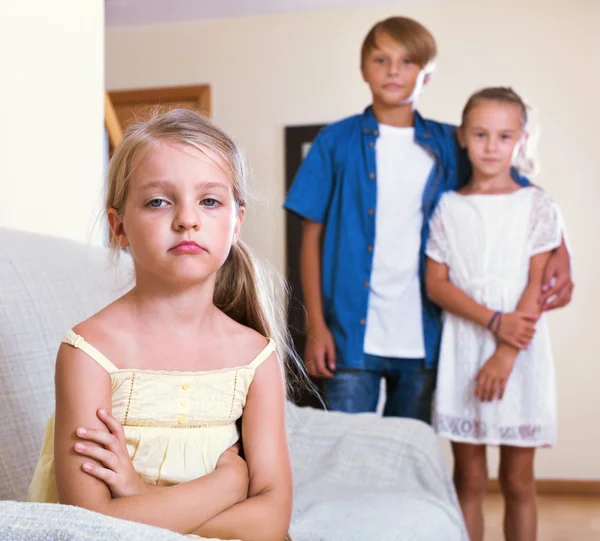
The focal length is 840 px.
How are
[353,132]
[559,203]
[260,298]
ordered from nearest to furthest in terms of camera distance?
[260,298] → [353,132] → [559,203]

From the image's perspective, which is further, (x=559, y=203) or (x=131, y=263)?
(x=559, y=203)

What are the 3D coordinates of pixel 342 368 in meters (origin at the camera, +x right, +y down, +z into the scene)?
(0.11, 0.26, 2.19)

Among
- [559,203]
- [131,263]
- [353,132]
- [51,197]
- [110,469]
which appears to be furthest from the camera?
[559,203]

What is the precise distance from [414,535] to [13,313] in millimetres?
661

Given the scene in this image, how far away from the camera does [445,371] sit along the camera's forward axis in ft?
7.04

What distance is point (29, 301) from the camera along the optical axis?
4.17 feet

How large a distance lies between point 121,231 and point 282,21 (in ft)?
12.1

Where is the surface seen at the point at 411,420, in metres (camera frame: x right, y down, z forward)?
(0.24, 0.32, 1.82)

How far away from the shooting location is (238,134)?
4465 mm

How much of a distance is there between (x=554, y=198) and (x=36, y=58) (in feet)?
9.81

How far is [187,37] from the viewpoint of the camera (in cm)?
452

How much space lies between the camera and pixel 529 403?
7.09 feet

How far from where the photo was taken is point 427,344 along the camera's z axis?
2172 millimetres

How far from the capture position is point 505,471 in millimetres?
2240

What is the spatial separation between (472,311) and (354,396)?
0.38 metres

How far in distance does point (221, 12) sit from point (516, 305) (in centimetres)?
285

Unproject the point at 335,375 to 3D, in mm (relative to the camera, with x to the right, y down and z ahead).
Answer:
(93, 275, 2201)

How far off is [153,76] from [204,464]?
3.92 metres

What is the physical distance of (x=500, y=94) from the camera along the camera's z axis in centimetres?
220

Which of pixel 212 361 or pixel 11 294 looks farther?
pixel 11 294

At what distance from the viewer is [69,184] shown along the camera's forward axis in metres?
2.03

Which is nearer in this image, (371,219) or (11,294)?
(11,294)
